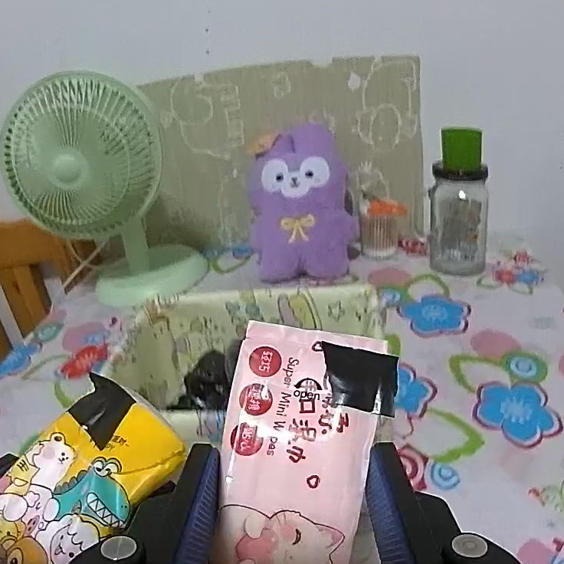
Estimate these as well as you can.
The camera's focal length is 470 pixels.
Input: From the camera's point of view, which is nearer: the fabric storage box or the yellow pack? Tell me briefly.
Output: The yellow pack.
Input: Give me the width of the purple plush, please. Roughly is fine. Tell me briefly.
Output: It's about 0.12 m across.
Input: which is nearer, the floral cloth located at [515, 420] or the purple plush
Tell me briefly.
Output: It's the floral cloth.
